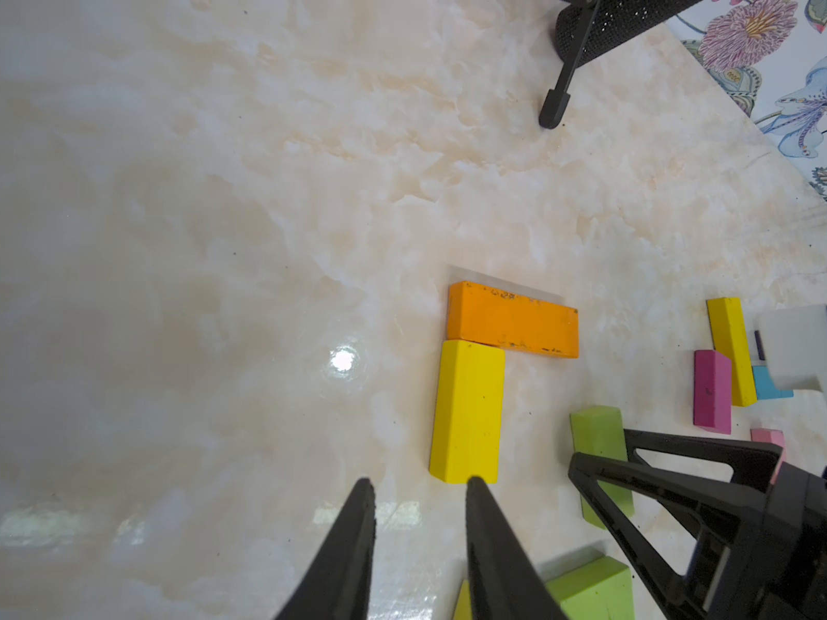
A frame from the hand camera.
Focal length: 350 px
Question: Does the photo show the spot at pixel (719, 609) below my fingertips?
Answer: yes

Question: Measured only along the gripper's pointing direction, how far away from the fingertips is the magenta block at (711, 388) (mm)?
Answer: 159 mm

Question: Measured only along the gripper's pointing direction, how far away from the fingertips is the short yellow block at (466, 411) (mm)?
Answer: 61 mm

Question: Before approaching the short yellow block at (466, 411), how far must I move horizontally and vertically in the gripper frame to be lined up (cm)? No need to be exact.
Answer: right: 2 cm; down: 3 cm

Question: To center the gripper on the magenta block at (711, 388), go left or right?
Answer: right

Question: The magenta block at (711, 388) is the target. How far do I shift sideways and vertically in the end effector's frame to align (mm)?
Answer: right: 235 mm; down: 97 mm

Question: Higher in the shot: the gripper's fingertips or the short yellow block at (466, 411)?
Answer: the short yellow block at (466, 411)

